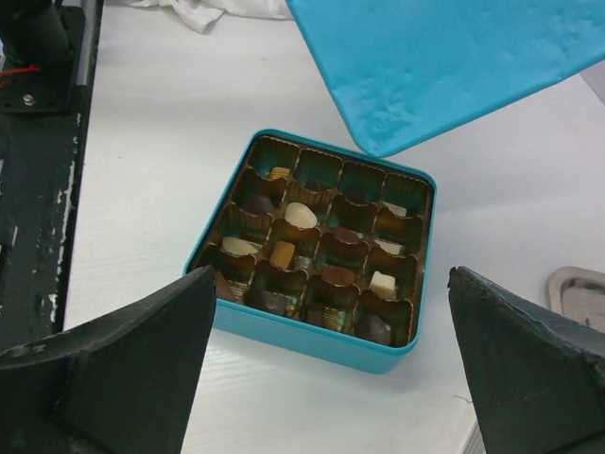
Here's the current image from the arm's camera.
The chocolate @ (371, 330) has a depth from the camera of 327mm.
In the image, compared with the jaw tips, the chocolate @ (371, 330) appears lower.
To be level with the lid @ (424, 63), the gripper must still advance 160mm.
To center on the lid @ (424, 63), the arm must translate right.
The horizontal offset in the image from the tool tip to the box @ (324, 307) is 7mm left.
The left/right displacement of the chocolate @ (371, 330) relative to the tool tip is 31mm right.
